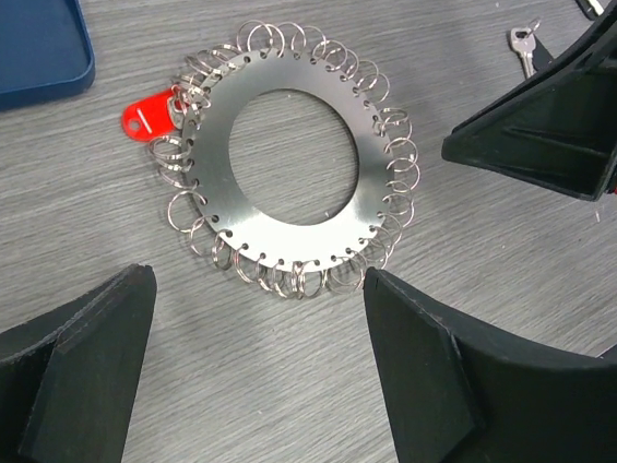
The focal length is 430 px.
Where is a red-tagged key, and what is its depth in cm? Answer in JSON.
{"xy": [147, 120], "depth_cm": 23.4}
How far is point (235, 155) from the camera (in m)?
0.25
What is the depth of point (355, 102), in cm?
28.4
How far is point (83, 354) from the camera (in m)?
0.09
